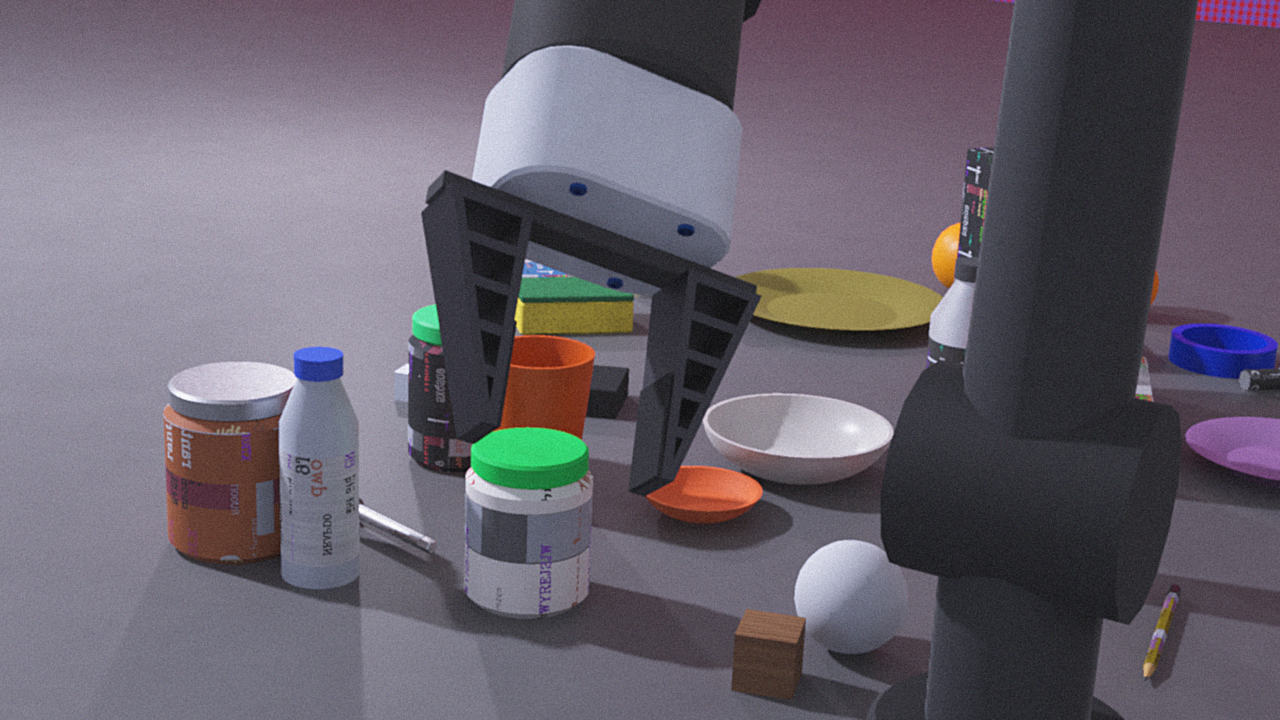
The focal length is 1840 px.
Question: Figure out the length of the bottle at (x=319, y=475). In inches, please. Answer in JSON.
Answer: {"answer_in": 6.0}

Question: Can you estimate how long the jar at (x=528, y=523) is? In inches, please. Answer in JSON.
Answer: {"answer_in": 4.6}

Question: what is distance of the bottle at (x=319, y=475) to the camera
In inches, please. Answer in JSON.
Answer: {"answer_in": 44.3}

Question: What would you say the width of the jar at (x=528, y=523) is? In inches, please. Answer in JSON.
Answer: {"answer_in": 3.0}

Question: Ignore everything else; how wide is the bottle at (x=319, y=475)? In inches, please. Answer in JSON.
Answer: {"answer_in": 1.9}

